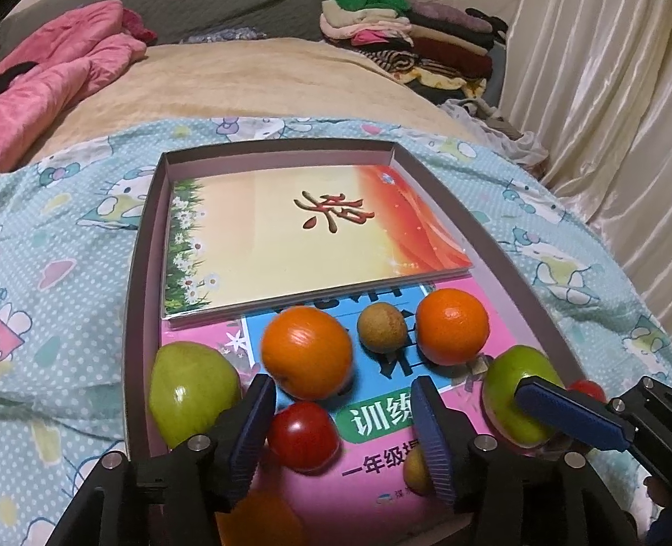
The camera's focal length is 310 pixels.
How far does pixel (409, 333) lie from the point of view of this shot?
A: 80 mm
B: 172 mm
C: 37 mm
B
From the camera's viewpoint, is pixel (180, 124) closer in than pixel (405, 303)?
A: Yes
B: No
B
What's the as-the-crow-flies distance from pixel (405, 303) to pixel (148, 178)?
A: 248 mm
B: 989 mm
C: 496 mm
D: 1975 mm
A
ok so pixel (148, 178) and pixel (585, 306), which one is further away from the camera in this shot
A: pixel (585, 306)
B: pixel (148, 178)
B
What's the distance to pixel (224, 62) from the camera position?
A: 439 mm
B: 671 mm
B
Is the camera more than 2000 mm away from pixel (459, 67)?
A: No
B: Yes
A
